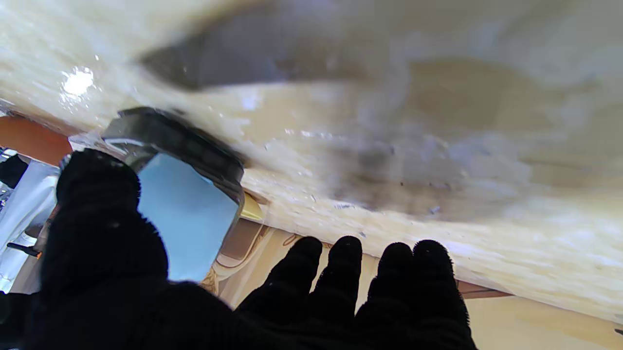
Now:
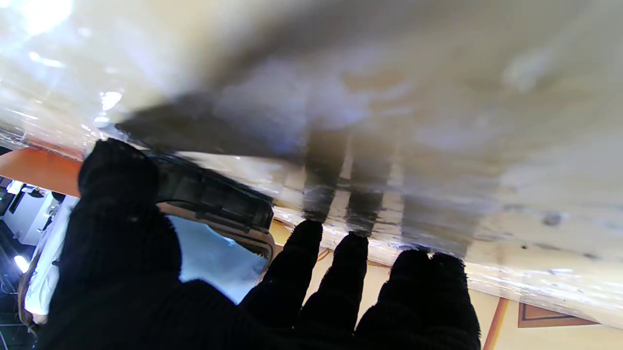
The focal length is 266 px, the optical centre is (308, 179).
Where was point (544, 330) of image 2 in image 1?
[471, 302]
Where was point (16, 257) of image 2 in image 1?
out of view
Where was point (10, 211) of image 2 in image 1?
out of view
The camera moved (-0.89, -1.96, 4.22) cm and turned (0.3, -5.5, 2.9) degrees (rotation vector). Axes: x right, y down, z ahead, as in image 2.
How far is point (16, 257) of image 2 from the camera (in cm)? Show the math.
In image 1: out of view, so can't triangulate
Depth ≈ 212.9 cm
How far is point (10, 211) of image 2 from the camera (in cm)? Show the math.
In image 1: out of view, so can't triangulate
Depth ≈ 220.3 cm
